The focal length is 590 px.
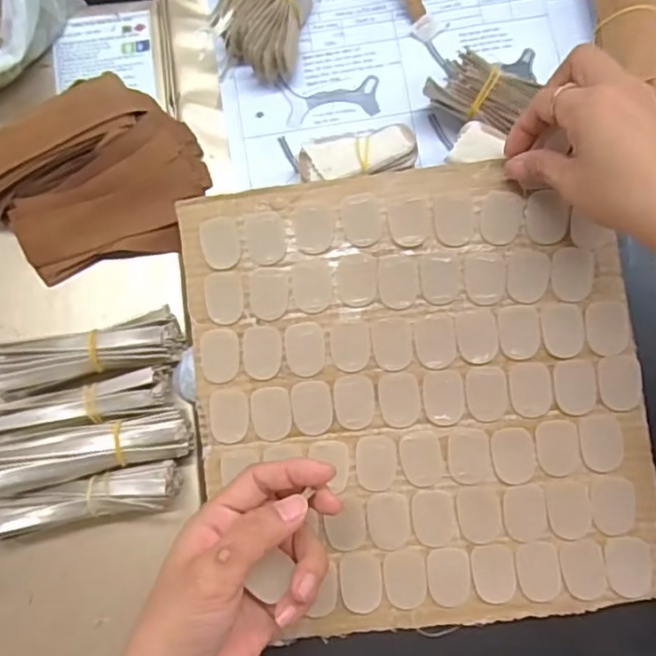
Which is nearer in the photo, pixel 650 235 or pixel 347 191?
pixel 650 235

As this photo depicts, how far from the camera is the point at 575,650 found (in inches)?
14.10

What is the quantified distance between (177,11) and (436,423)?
0.365 m

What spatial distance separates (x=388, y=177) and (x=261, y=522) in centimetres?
23.9

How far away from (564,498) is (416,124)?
279 millimetres

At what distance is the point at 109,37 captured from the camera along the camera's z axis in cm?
45.7

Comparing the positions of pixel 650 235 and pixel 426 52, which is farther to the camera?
pixel 426 52

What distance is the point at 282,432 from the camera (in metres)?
0.381

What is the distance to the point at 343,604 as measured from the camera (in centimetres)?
36.3

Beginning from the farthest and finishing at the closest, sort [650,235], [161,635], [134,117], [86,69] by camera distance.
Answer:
[86,69]
[134,117]
[650,235]
[161,635]

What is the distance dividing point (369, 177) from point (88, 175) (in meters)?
0.191

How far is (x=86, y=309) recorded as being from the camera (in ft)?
1.379

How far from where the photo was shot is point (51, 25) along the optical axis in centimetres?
44.0

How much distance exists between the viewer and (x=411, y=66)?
0.451m

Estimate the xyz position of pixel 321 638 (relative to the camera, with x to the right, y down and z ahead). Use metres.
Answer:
(-0.004, 0.195, 0.365)

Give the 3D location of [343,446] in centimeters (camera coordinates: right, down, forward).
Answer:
(1.0, 7.6, 37.7)

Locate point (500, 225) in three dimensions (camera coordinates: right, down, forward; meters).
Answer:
(0.112, -0.066, 0.388)

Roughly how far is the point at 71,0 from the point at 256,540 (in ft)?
1.382

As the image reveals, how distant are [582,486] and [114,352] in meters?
0.312

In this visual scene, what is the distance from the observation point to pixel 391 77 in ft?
1.476

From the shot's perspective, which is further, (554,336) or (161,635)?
(554,336)

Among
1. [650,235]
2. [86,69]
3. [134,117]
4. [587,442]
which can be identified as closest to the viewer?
[650,235]

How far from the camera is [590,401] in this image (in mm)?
372
